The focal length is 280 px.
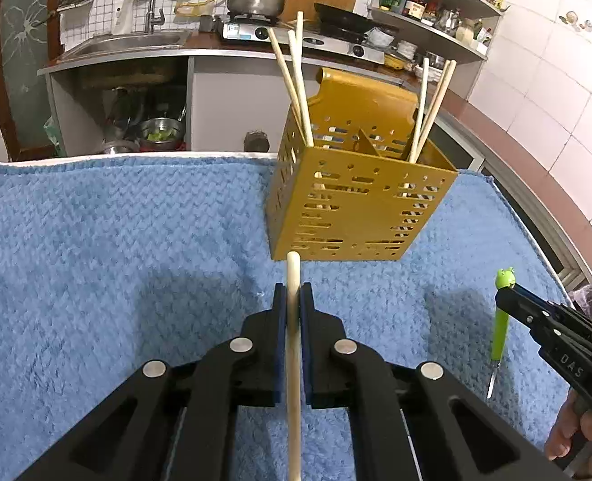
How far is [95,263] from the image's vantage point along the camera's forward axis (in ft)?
0.70

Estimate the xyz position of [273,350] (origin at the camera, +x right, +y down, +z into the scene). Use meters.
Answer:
(-0.006, 0.032, 0.076)

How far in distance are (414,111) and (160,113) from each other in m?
1.35

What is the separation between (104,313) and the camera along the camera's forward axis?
18.9 cm

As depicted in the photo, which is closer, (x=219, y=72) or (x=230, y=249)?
(x=230, y=249)

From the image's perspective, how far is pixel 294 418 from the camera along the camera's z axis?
10.5 centimetres

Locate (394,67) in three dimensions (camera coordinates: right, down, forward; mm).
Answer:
(516, -883, 1167)

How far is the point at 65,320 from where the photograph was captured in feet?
0.56

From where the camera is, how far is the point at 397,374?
68mm

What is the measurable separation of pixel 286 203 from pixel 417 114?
0.18 m

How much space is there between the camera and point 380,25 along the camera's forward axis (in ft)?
2.80

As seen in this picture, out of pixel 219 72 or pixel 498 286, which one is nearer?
pixel 498 286

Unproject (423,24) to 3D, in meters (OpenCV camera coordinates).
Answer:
(0.685, -1.124, 1.024)

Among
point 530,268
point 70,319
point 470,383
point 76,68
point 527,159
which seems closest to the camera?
point 70,319

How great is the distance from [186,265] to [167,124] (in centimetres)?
115.2

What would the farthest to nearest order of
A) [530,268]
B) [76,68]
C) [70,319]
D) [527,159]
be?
[527,159] → [76,68] → [530,268] → [70,319]

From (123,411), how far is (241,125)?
1206 mm

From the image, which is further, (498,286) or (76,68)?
(76,68)

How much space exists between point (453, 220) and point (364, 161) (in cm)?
29.0

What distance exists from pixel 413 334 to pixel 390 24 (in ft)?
5.69

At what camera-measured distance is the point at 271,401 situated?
63 mm

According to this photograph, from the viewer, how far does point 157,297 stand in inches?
8.43

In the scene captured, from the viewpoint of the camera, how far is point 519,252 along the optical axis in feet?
1.31
